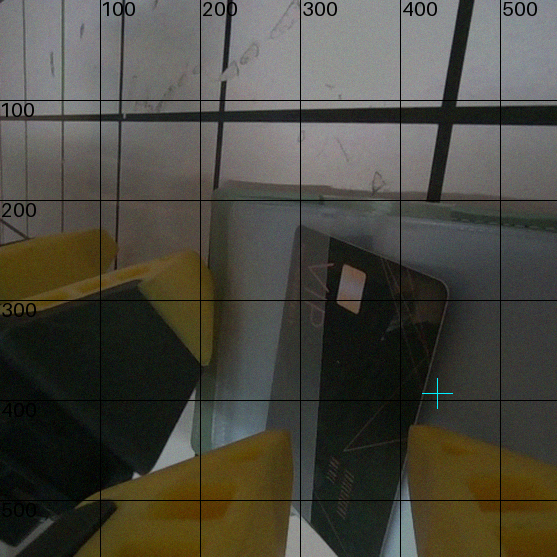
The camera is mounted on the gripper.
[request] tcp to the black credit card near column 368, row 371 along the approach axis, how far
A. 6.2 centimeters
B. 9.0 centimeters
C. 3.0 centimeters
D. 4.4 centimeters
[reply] C.
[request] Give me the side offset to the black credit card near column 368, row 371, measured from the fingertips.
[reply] 0.6 centimeters right.
